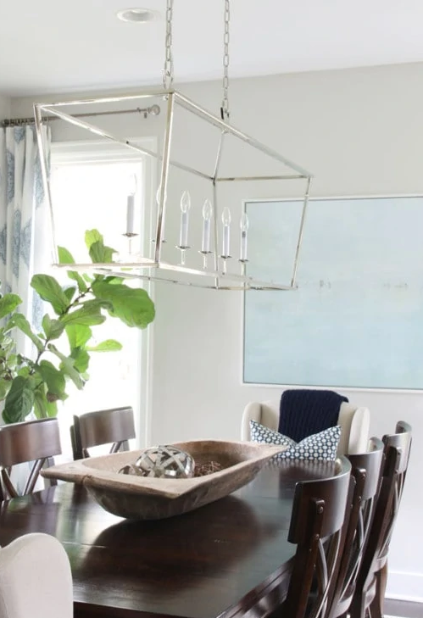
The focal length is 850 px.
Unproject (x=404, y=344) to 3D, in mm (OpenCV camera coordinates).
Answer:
(1016, 186, 4527)

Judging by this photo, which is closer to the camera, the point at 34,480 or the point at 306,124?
the point at 34,480

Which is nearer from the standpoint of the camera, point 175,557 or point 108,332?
point 175,557

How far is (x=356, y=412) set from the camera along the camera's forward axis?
4009mm

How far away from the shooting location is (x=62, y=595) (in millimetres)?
1470

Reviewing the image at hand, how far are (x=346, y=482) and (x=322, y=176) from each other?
2.90 metres

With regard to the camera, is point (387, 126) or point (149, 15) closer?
point (149, 15)

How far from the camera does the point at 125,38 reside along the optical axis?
4237mm

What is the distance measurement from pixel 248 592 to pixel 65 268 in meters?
1.21

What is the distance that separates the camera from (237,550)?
2.17 m

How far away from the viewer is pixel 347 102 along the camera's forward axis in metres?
4.69

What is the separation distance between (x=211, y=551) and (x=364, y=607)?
1.03 meters

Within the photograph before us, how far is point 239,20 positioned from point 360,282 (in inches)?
60.5

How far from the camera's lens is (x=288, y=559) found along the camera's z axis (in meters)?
2.11

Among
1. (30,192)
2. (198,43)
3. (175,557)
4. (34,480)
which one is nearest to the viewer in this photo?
(175,557)

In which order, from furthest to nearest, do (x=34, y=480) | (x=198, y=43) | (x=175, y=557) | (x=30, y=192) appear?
(x=30, y=192) → (x=198, y=43) → (x=34, y=480) → (x=175, y=557)

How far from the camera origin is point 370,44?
4270mm

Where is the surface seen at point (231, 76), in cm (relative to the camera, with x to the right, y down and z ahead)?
(12, -135, 492)

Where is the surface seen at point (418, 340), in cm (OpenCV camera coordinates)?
(108, 16, 450)

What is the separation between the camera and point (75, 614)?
172 cm

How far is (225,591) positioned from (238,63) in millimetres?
3416

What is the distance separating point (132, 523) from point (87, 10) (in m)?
2.44

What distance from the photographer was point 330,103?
15.5 feet
